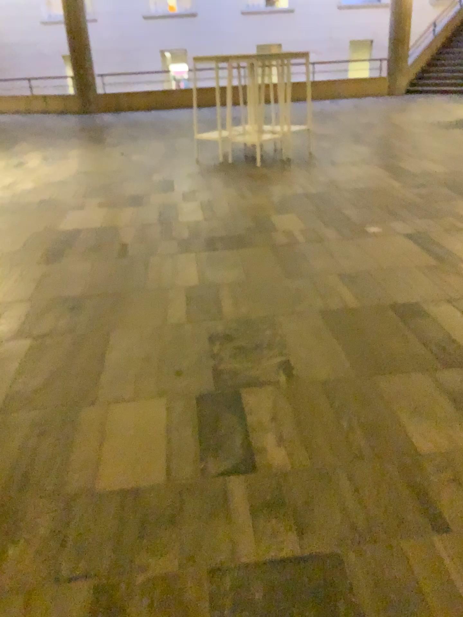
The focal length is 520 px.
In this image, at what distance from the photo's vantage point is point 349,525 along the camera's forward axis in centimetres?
140

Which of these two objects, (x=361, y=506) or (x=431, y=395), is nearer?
(x=361, y=506)

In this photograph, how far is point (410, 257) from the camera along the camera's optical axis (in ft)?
10.4

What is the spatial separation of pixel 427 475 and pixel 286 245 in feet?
7.00

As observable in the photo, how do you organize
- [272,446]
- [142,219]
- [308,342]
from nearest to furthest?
1. [272,446]
2. [308,342]
3. [142,219]

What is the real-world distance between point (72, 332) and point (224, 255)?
1215 millimetres

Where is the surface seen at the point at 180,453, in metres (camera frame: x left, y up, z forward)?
(0.16, -0.50, 1.70)

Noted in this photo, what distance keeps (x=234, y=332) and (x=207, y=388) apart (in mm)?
448

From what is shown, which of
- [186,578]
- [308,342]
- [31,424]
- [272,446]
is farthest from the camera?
[308,342]

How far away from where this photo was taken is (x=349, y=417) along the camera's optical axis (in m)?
1.82

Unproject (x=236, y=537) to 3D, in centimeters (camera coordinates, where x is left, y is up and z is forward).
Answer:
(-2, -63, 138)

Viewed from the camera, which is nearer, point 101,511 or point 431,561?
point 431,561

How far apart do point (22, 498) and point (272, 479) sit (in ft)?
2.48

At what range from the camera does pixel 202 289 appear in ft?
9.50

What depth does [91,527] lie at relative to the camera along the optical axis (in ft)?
4.73

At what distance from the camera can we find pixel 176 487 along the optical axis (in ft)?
5.12

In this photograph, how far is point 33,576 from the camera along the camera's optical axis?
4.30 ft

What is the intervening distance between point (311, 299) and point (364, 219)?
1494 mm

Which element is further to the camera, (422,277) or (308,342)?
(422,277)

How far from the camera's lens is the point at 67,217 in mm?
4418

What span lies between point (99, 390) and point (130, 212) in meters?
2.66

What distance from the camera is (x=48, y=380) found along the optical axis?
2135 mm

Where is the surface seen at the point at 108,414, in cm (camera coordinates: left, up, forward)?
(45, -42, 191)
